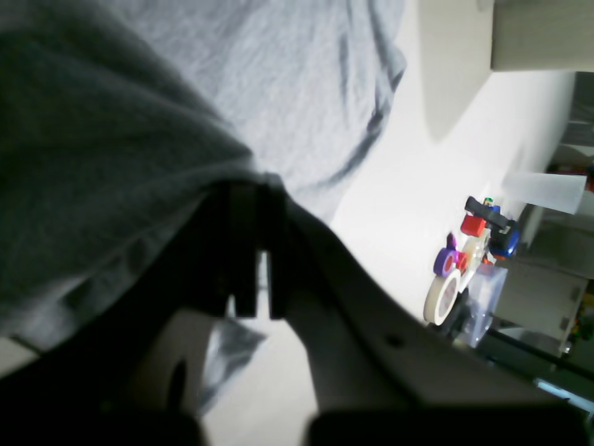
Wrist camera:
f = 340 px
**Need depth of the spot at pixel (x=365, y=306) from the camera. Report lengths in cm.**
7cm, roughly.

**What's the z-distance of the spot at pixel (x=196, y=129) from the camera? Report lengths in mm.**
Approximately 111mm.

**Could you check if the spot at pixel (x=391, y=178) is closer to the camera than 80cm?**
yes

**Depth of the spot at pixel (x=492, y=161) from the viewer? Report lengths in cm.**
Around 80cm.

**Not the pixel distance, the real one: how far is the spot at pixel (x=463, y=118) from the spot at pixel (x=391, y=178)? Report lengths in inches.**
approx 9in

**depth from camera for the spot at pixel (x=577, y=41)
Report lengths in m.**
Somewhere near 0.53m.

